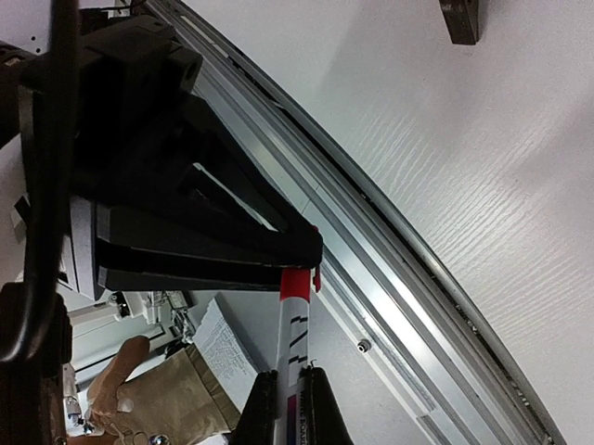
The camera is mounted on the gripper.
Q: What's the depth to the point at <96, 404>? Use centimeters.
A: 65 cm
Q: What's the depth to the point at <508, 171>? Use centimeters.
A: 15 cm
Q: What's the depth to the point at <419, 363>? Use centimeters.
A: 22 cm
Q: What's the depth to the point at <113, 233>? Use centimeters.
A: 8 cm
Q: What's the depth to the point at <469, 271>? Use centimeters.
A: 18 cm
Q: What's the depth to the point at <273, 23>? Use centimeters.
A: 25 cm
